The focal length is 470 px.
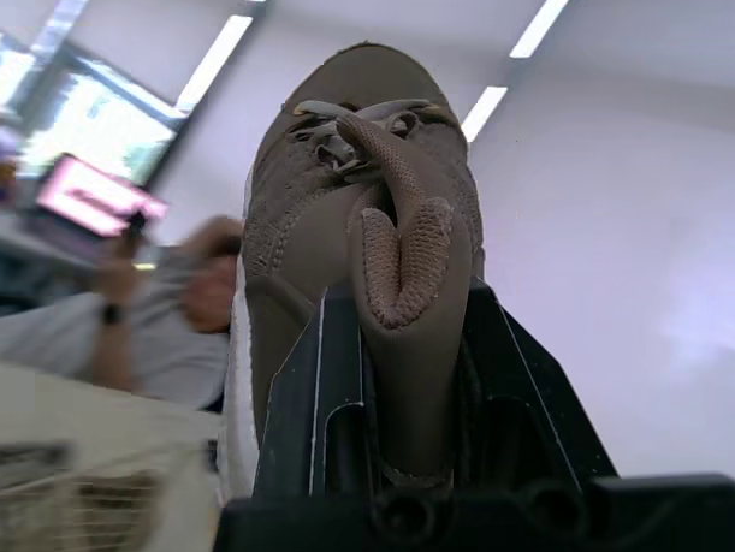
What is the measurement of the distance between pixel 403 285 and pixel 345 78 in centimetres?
13.6

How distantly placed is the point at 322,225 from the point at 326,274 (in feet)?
0.049

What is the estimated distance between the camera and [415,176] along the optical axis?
0.088 m

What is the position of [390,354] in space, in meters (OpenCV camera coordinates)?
(0.003, 0.011, 0.067)

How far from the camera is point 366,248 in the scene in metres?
0.075

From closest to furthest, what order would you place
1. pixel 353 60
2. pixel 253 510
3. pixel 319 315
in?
pixel 253 510, pixel 319 315, pixel 353 60

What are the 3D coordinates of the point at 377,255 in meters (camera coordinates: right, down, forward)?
(0.002, -0.003, 0.074)

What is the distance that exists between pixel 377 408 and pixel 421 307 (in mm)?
17

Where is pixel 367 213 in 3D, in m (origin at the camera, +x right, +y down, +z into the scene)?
(0.000, -0.011, 0.082)

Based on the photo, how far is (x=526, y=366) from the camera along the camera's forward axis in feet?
0.213

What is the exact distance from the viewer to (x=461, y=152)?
0.136 meters

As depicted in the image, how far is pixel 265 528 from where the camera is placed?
0.049 meters

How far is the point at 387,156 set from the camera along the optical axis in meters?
0.096

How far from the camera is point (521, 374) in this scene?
0.210 feet

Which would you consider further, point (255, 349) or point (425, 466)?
point (255, 349)

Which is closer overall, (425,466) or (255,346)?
(425,466)

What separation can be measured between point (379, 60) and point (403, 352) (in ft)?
0.509

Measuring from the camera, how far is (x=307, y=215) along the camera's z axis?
112 millimetres

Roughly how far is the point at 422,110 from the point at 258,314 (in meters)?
0.082

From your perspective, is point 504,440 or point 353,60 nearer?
point 504,440

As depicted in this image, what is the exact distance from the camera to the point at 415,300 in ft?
0.220

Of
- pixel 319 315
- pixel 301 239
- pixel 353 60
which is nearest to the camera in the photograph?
pixel 319 315

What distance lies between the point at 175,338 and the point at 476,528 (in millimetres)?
1066
